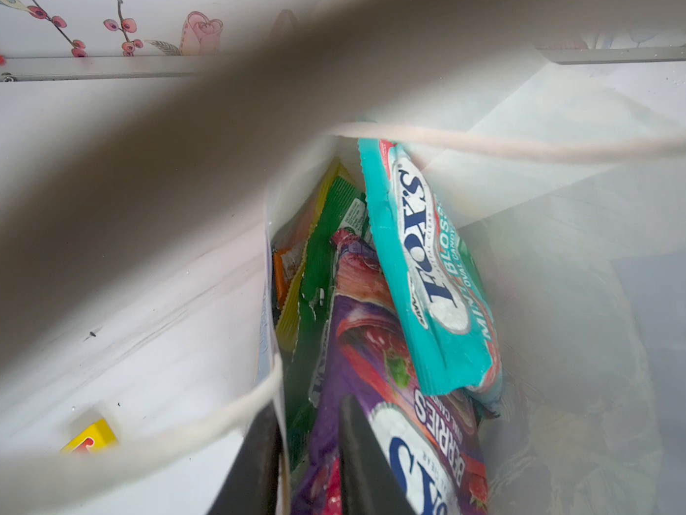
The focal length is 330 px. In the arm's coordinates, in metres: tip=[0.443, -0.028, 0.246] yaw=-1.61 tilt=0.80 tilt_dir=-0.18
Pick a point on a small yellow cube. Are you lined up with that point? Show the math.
Small yellow cube: at (91, 437)
Going straight down, the gripper lands at: (295, 399)
Offset right in the picture ≈ -0.144 m
Offset up in the picture ≈ -0.046 m
Picture right, in the arm's axes = (cos(yaw), sin(yaw)) = (cos(-1.61), sin(-1.61)) = (-0.039, -0.999)
Picture up, in the arm's axes = (-sin(yaw), cos(yaw)) = (0.999, -0.039)
Move = offset right * picture right + offset up * picture up = -0.144 * (-0.039, -0.999) + (-0.046) * (0.999, -0.039) = (-0.040, 0.146) m
New position = tip + move = (0.443, -0.028) + (-0.040, 0.146) = (0.403, 0.118) m
Distance to move = sqrt((-0.040)^2 + 0.146^2) = 0.151 m
Lined up (within 0.02 m)? 0.151 >= 0.02, so no
